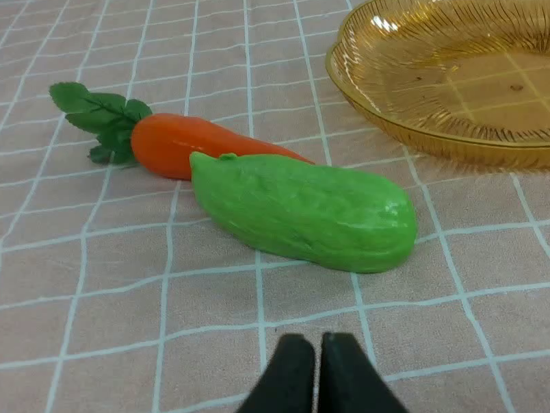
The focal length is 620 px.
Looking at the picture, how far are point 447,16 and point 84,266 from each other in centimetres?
31.2

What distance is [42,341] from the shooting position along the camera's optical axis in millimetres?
294

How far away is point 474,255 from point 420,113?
133 mm

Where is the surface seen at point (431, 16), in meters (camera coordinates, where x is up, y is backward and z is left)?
(0.139, -0.456, -0.115)

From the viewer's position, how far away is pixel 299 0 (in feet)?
1.87

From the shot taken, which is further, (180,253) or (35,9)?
(35,9)

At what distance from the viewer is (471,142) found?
1.034 ft

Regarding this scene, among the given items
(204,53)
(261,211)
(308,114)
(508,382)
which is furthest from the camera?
(204,53)

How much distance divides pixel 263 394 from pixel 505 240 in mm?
238

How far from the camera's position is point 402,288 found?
28.3cm

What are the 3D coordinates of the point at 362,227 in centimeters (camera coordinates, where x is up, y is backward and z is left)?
(-1.0, -27.5, -3.9)

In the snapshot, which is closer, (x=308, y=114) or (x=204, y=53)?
(x=308, y=114)

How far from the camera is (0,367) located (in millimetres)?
285

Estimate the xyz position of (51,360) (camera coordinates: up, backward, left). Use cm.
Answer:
(-7.0, -28.4, 10.1)

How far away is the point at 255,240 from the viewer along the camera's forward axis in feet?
1.01

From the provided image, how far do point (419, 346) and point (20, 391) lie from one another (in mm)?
174

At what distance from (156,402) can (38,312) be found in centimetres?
9.1

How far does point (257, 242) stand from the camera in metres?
0.31

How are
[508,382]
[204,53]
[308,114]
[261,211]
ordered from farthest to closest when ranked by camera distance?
[204,53]
[308,114]
[261,211]
[508,382]

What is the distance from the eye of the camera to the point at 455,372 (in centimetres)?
24.4

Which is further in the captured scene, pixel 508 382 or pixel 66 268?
pixel 66 268

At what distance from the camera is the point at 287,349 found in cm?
10.7

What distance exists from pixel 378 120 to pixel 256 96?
119mm
